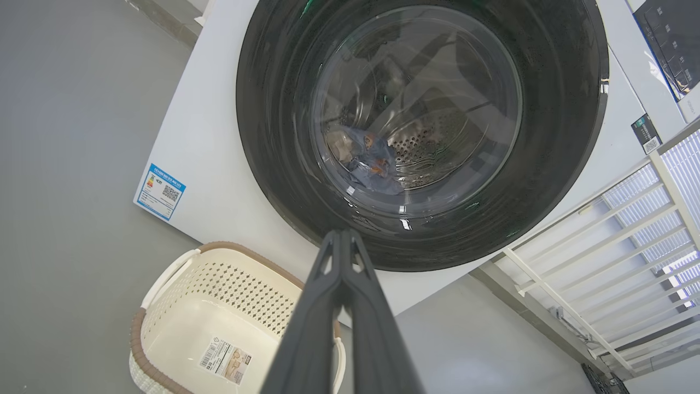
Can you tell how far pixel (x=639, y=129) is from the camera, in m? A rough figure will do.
0.34m.
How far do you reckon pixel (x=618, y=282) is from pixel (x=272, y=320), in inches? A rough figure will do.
The distance is about 62in.
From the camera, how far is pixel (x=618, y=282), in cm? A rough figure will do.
It's 118cm away.
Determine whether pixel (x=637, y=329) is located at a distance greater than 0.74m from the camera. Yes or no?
Yes.
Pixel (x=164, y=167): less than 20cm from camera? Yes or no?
No.
